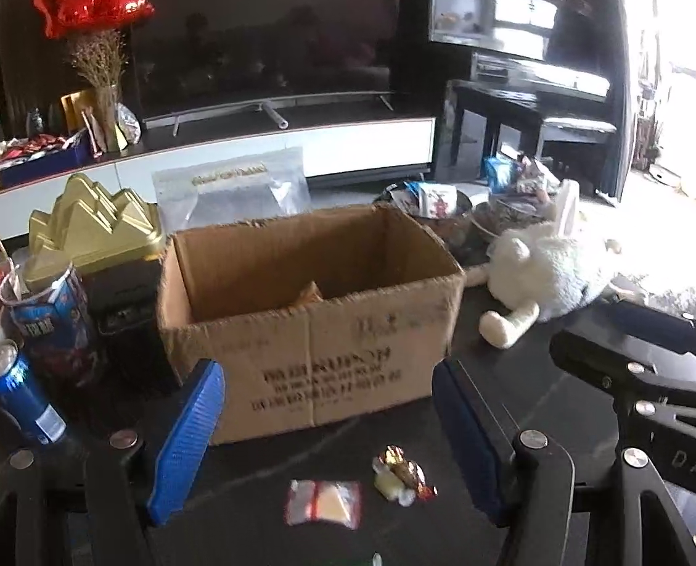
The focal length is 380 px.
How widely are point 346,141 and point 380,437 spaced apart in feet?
4.205

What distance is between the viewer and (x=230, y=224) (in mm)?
353

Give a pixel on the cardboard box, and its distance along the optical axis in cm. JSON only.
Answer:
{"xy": [314, 334], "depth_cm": 26.8}

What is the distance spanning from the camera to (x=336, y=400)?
324 millimetres

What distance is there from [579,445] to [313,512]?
0.273 meters

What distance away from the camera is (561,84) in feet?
4.903

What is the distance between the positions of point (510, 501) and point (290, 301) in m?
0.372

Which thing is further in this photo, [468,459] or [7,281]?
[7,281]

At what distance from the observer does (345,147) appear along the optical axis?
1.429 m

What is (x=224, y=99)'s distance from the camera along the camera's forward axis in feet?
4.615

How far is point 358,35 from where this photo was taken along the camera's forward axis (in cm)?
143.7

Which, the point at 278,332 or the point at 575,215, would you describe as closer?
the point at 278,332

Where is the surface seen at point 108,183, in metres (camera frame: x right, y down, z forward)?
(-0.863, -0.354, 1.140)

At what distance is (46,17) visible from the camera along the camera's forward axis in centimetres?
82.2

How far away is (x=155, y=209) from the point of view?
465 millimetres

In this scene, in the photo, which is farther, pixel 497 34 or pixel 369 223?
pixel 497 34

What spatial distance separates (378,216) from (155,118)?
4.554ft

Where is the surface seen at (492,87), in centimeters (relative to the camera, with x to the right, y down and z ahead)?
(62.4, -81.6, 137.4)
